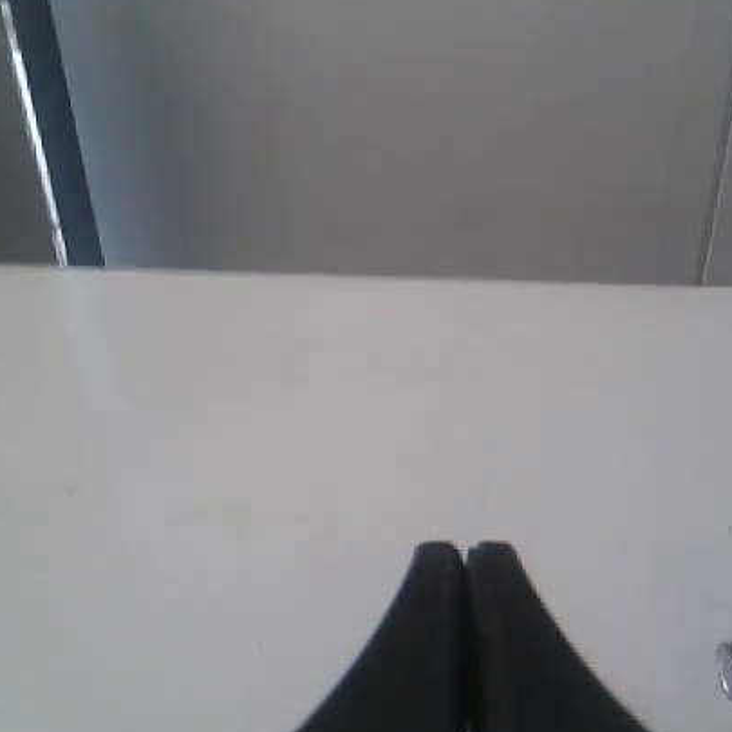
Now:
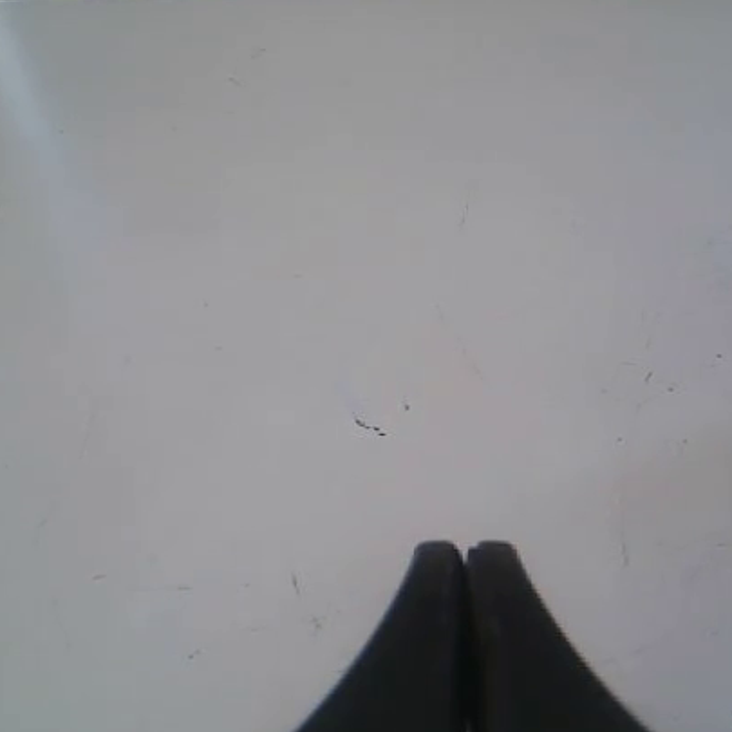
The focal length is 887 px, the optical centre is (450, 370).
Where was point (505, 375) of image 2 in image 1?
hidden
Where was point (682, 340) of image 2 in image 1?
[664, 665]
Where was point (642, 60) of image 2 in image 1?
[635, 375]
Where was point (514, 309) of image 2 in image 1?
hidden
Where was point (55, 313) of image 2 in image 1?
[120, 607]
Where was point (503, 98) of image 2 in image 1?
[515, 406]
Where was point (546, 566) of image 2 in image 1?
out of view
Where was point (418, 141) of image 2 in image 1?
[440, 445]
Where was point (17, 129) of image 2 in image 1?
[96, 416]
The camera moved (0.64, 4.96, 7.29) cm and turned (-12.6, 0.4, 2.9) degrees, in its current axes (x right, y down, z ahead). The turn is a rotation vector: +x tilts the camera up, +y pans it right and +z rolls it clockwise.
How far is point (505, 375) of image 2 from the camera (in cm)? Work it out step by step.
In image 1: hidden, so can't triangulate
Depth ≈ 34.5 cm
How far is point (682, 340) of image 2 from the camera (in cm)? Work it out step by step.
In image 1: (664, 665)
Lens distortion: small
With the camera's turn undone = (664, 665) rotated by (12.6, -0.4, -2.9) degrees = (657, 449)
Shift in y = 449 - 340 = 109 px
Pixels from centre = 449 - 370 = 79 px
Depth = (focal length × move down - pixels from centre × move ahead) / shift = (887 × 4.96 - 79 × 7.29) / 109 = (4399.52 - 575.91) / 109 = 3823.61 / 109 = 35.1 cm
